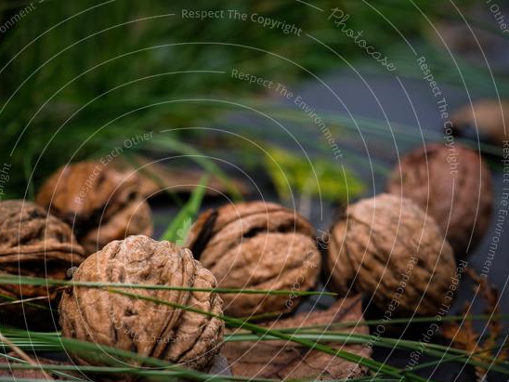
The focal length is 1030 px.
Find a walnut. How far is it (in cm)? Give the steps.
Position in the image: (143, 313)
Edge pixels: (69, 289), (223, 322)
Size in the image = √((223 − 69)² + (322 − 289)²) = 157 px
True size ≈ 3.9 cm
Depth = focal length × true size / size in the image = 1030 × 3.9 / 157 = 25.6 cm
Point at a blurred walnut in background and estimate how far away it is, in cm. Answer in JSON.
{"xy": [14, 256], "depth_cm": 28.0}
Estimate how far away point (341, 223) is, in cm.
30.8
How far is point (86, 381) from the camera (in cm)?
25.2
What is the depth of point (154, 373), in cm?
24.6
